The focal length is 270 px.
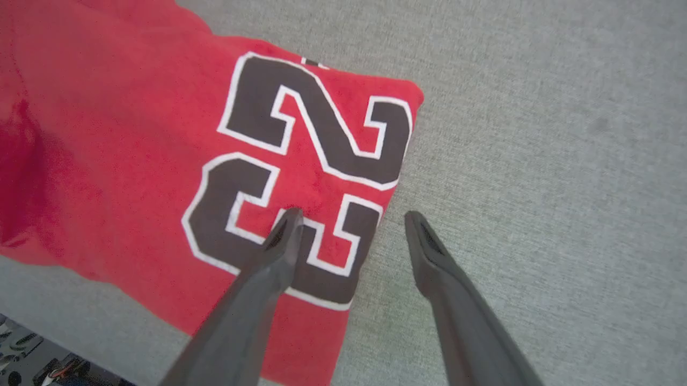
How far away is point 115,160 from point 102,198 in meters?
0.021

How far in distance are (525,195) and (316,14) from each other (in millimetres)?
144

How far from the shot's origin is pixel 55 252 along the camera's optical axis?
0.452ft

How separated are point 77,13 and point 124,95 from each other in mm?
67

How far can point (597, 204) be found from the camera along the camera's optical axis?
12.3 cm

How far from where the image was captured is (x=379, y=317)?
0.128 m

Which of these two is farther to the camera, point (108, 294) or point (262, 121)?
point (108, 294)

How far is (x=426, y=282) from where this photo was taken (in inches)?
3.28

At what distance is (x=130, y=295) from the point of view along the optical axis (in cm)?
13.3

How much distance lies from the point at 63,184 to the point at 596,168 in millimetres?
276

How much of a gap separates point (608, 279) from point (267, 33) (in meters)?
0.212

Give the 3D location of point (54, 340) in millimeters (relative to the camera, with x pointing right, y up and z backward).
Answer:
(-169, -87, -142)

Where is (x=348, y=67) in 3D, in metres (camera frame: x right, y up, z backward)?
(0.002, 0.065, -0.138)

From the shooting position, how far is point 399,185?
131mm

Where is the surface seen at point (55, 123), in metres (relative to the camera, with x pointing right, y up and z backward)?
(-0.156, 0.037, -0.134)

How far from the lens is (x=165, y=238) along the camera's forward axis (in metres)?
0.123

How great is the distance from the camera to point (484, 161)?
12.9 centimetres

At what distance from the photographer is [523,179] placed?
127 mm

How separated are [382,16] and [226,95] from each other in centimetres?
9.3
